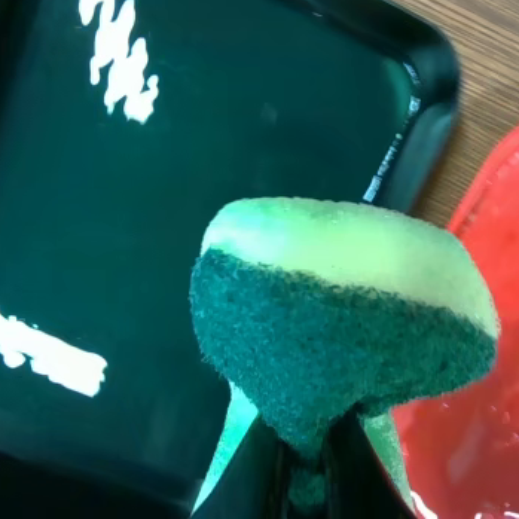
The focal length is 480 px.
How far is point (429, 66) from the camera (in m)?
0.195
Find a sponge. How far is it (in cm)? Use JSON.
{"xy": [345, 323], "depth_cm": 7.4}
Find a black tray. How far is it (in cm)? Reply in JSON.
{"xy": [45, 200], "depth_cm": 21.8}
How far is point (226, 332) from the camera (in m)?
0.078
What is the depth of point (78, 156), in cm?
21.4
